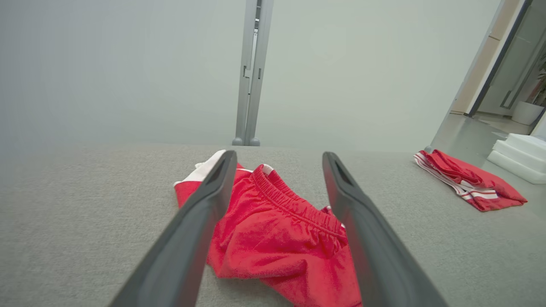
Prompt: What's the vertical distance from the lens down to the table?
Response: ~224 mm

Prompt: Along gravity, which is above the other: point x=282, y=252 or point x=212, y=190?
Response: Point x=212, y=190

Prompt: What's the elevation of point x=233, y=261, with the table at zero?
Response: ~47 mm

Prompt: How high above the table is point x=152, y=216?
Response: ~0 mm

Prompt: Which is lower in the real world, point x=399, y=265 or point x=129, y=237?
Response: Point x=129, y=237

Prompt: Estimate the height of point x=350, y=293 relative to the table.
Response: ~48 mm

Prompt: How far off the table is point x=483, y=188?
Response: ~25 mm

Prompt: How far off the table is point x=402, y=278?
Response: ~175 mm

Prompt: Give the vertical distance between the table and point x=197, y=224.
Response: ~166 mm

